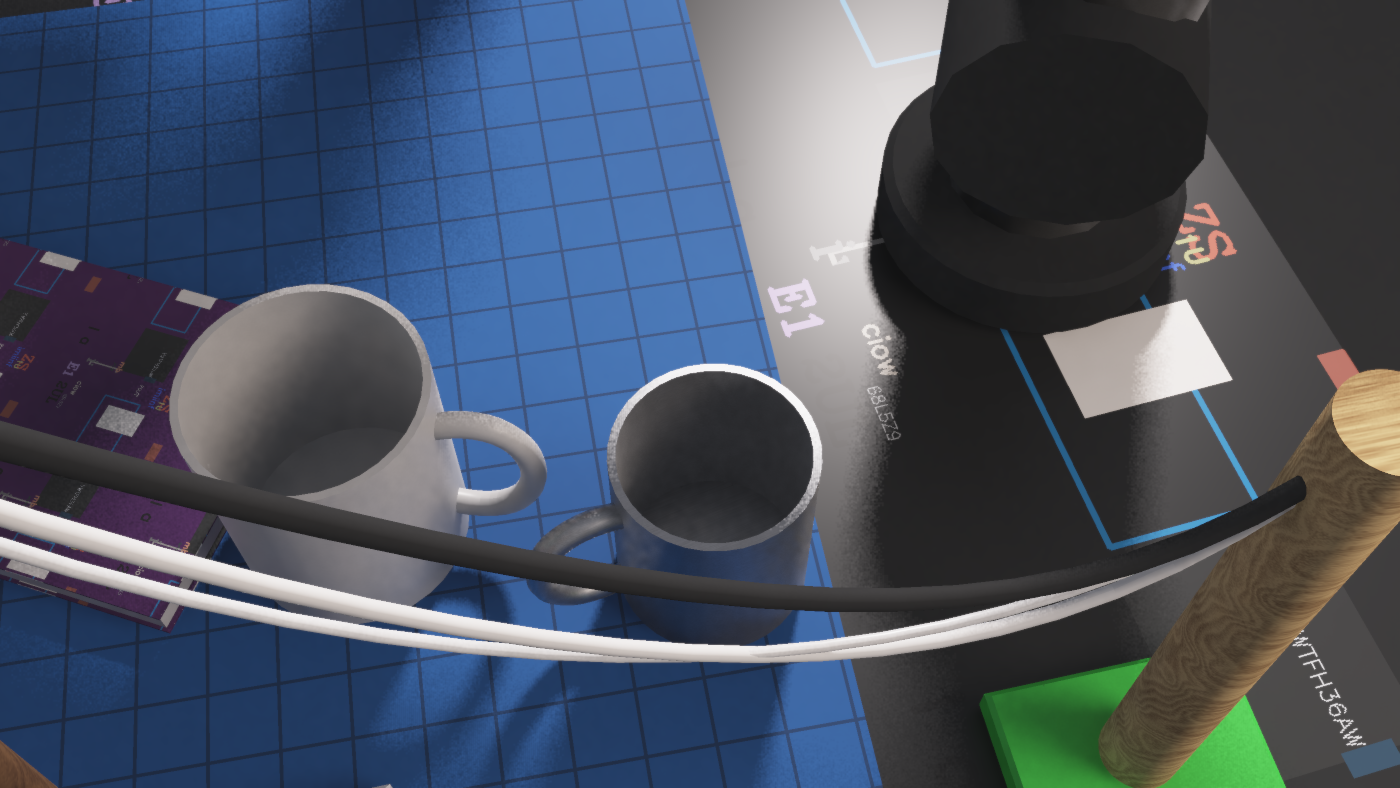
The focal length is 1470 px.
[request] How much distance lies between the mug @ (704, 488) and the surface at (799, 372), point to point?
A. 2.1 cm B. 3.9 cm C. 1.2 cm D. 7.3 cm
[reply] D.
[request] What's the distance to the mug @ (704, 488) from the camera position?
A. 59.8 cm B. 38.2 cm
[reply] A.
[request] Would the surface at (1003, 119) be more than 25 cm from the camera in this shot?
A. No B. Yes
[reply] B.
[request] camera to the surface at (10, 744) distance pls
A. 115.4 cm B. 244.7 cm C. 54.5 cm
[reply] C.
[request] How far does the surface at (630, 492) lie from the point of view of this shot?
A. 56.4 cm B. 96.3 cm C. 164.2 cm D. 33.1 cm
[reply] A.
[request] depth of the surface at (649, 496)
A. 27.3 cm B. 58.8 cm C. 12.7 cm
[reply] B.
[request] I want to know how far the surface at (799, 372) is from the camera.
A. 123.4 cm B. 63.4 cm
[reply] B.
[request] camera to the surface at (197, 544) distance pls
A. 37.6 cm B. 57.3 cm
[reply] B.
